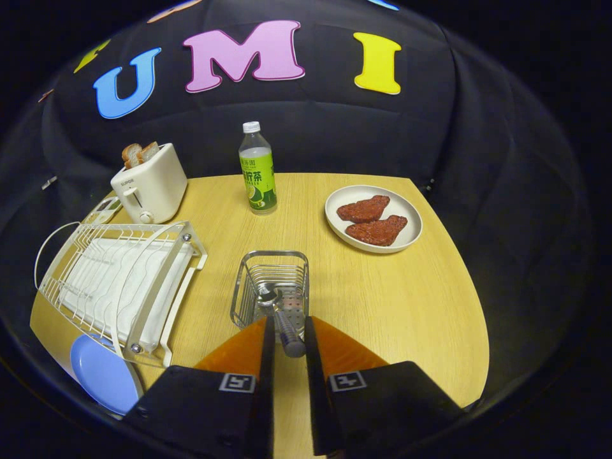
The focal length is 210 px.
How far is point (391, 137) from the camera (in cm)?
55.9
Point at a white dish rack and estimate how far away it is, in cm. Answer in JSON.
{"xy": [119, 281], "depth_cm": 29.2}
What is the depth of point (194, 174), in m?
0.639
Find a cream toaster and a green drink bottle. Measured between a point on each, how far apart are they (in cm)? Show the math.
Cream toaster: pixel (151, 185), depth ≈ 35.1 cm
Green drink bottle: pixel (258, 173), depth ≈ 35.5 cm
Offset across the image ≈ 23.2 cm
Depth offset = 35.5 - 35.1 = 0.4 cm
Total distance = √(offset across the image² + depth offset²) = √(23.2² + 0.4²) = 23.2 cm
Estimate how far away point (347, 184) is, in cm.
51.0
